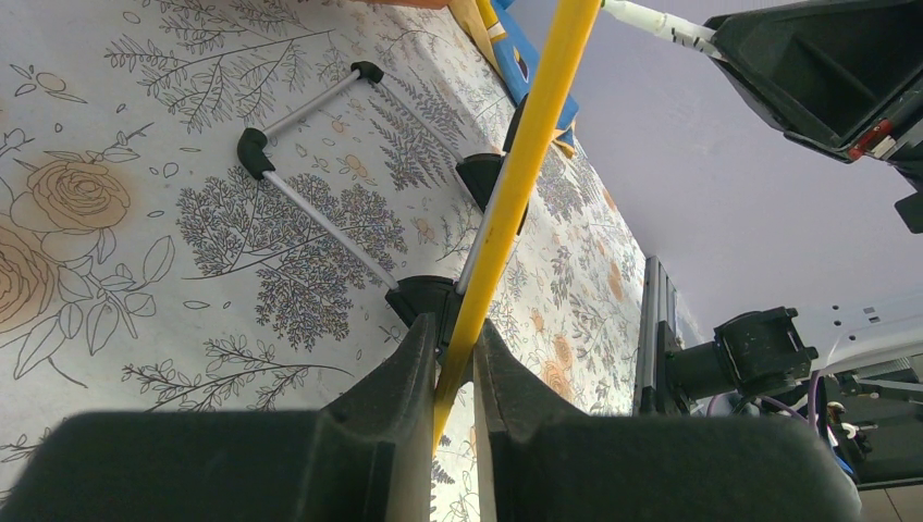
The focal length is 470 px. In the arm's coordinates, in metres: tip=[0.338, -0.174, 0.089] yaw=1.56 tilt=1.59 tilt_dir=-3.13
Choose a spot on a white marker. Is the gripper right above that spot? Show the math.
White marker: pixel (671, 27)
Spot straight below the gripper: (301, 405)
Error right in the image ≈ 0.038 m
Error up in the image ≈ 0.141 m
Image right, in the arm's axes = (cos(yaw), sin(yaw)) = (cos(1.56), sin(1.56)) = (0.011, 1.000)
Image up, in the arm's axes = (-sin(yaw), cos(yaw)) = (-1.000, 0.011)
Move = error right * image right + error up * image up = 0.038 * (0.011, 1.000) + 0.141 * (-1.000, 0.011) = (-0.141, 0.040) m
New position = tip + move = (0.338, -0.174) + (-0.141, 0.040) = (0.197, -0.134) m
Distance to move = sqrt((-0.141)^2 + 0.040^2) = 0.147 m
Lined up (within 0.02 m)? 0.147 >= 0.02, so no
